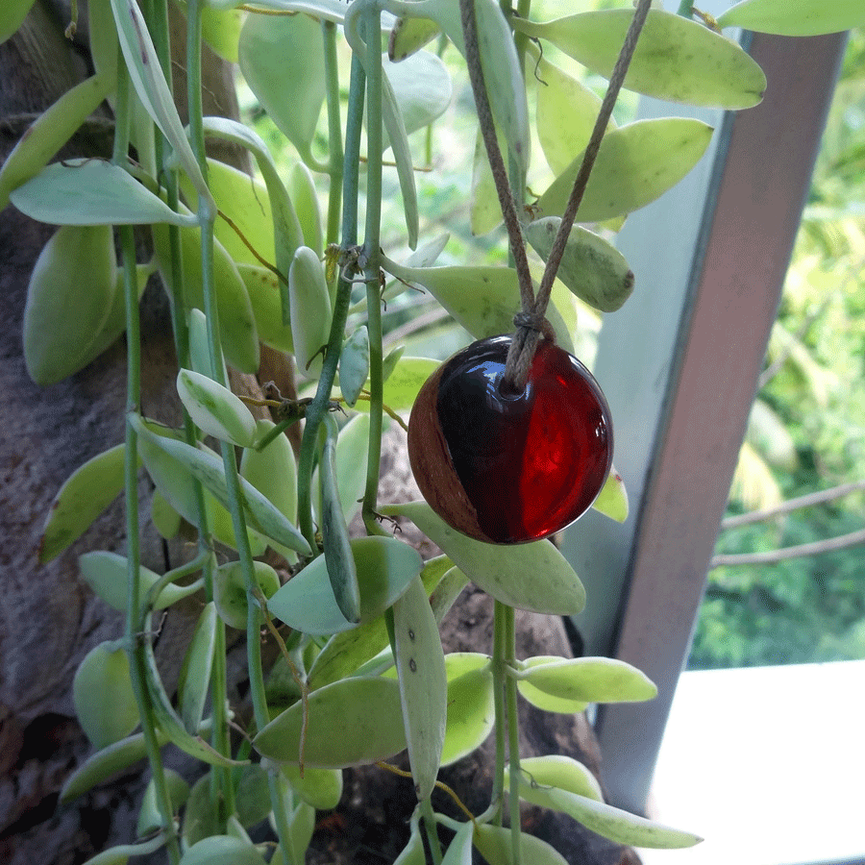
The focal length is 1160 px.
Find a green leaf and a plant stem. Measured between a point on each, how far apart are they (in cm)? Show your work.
Green leaf: pixel (659, 57), depth ≈ 19.6 cm
Plant stem: pixel (339, 303), depth ≈ 19.1 cm
Offset across the image ≈ 6.8 cm
Depth offset = 19.6 - 19.1 = 0.5 cm
Distance = √(offset across the image² + depth offset²) = √(6.8² + 0.5²) = 6.8 cm
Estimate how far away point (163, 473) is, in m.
0.227
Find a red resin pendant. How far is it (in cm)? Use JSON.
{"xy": [510, 444], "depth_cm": 17.2}
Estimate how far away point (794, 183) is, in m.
0.318
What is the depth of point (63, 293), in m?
0.232
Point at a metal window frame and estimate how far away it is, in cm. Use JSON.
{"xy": [695, 383], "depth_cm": 34.7}
